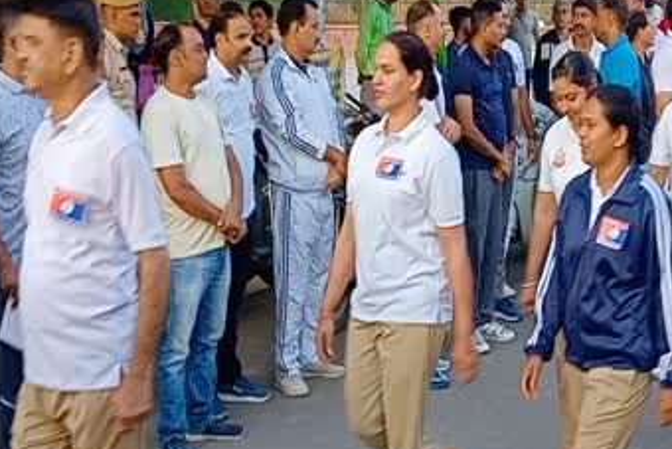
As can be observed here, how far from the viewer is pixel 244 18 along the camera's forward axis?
7.11 m

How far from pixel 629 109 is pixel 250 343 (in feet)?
14.0

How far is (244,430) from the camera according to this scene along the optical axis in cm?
662

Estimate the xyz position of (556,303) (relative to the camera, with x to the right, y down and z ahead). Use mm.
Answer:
(727, 261, 4533)

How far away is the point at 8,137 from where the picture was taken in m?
5.52

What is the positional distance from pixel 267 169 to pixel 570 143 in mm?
1994

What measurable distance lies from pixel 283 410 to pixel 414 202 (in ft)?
8.06

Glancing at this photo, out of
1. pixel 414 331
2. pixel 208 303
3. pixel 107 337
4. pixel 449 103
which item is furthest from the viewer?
pixel 449 103

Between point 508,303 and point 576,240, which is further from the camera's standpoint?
point 508,303

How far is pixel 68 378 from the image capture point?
3.81 m

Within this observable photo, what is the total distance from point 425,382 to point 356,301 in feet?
1.23

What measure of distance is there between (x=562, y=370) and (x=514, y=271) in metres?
4.94

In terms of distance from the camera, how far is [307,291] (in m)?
7.33

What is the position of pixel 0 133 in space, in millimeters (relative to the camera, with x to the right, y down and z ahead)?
(-1275, -347, 5496)

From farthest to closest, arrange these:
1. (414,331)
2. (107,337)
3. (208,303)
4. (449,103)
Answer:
1. (449,103)
2. (208,303)
3. (414,331)
4. (107,337)

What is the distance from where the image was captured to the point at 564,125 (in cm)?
632

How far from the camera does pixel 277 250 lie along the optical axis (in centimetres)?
725

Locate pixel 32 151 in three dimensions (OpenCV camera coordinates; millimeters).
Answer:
(-831, -200, 3943)

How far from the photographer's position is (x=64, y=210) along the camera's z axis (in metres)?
3.75

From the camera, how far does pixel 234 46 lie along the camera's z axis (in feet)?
23.0

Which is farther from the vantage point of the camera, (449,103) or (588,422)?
(449,103)

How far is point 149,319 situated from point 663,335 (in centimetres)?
163
